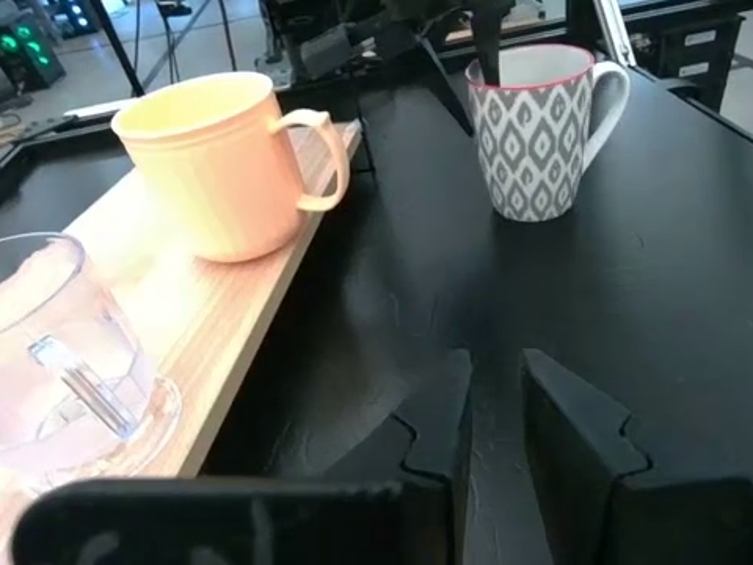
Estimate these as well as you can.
Measure how far the yellow mug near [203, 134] is from the gripper's fingertips. Measure in inches. A rough figure will do.
8

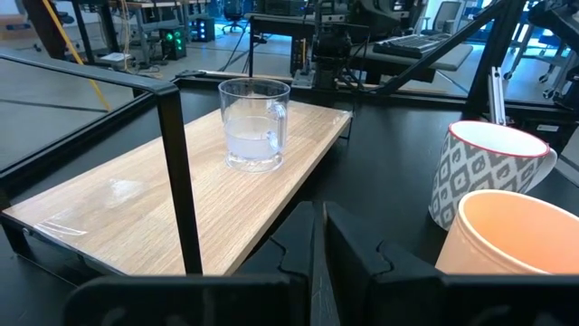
Measure how far the white patterned mug is from the gripper's fingertips. Measure in inches. A rough figure will do.
9

